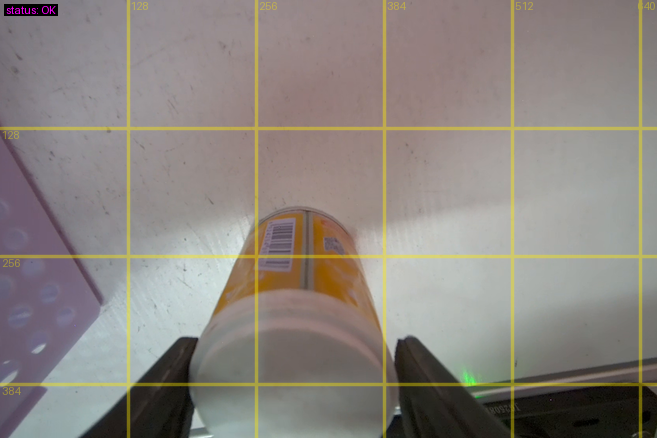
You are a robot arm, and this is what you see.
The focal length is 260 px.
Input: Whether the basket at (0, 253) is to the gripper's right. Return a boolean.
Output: false
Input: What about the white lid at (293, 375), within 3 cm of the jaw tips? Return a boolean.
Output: true
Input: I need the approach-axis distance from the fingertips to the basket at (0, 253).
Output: 3.4 cm
